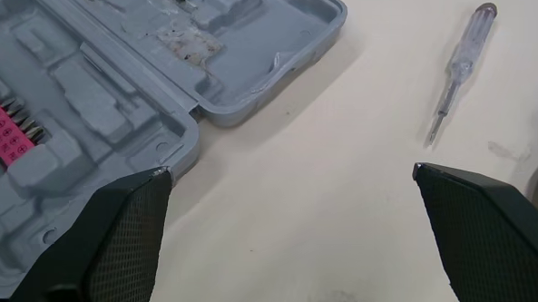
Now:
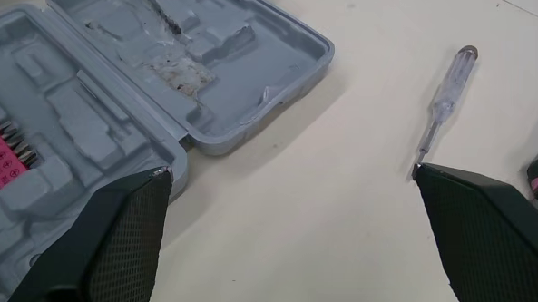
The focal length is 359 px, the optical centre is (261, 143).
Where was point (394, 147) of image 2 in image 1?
[411, 112]
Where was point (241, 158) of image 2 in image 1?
[253, 128]
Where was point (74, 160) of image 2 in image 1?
[82, 135]
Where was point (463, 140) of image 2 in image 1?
[483, 102]
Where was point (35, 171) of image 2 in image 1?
[43, 147]
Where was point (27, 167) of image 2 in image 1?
[35, 143]
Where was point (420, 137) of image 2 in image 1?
[438, 99]
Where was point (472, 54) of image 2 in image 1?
[490, 12]
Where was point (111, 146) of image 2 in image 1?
[119, 120]
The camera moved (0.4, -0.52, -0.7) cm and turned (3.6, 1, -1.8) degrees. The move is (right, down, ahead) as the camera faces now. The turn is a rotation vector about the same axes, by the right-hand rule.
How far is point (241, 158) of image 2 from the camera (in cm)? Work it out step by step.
Match in image 1: (253, 128)
Lens distortion: small
With the camera's turn undone = (253, 128) rotated by (-3.6, -1, 1.8) degrees = (247, 150)
Disparity in y = 150 − 158 = -8 px, too small to triangulate
Depth ≈ 22.1 cm
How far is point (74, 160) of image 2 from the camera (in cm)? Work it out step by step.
Match in image 1: (82, 135)
Lens distortion: small
With the camera's turn undone = (82, 135) rotated by (-3.6, -1, 1.8) degrees = (74, 152)
Disparity in y = 152 − 160 = -8 px, too small to triangulate
Depth ≈ 20.5 cm
